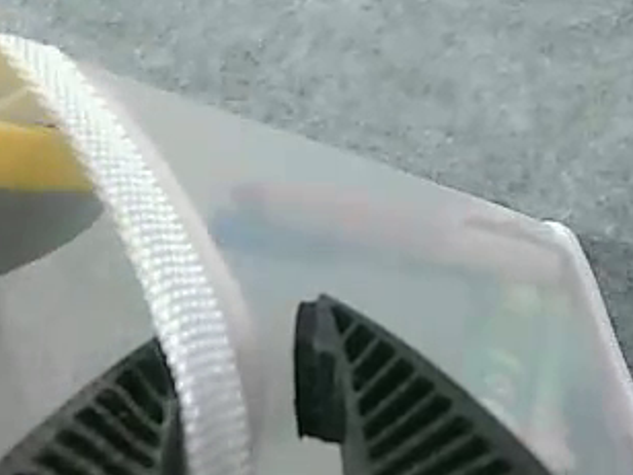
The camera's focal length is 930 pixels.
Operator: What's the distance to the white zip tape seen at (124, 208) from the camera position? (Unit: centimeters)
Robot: The camera depth at the white zip tape seen at (124, 208) is 12.7 centimeters.
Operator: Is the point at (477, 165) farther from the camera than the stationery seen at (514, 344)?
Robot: yes
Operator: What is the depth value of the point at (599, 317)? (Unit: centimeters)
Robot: The estimated depth of the point at (599, 317) from the camera is 28.0 centimeters.
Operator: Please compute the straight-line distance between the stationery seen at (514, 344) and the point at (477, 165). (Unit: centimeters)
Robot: A string stretched from the stationery seen at (514, 344) to the point at (477, 165) would measure 8.1 centimeters.
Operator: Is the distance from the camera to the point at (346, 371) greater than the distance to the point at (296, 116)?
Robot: no
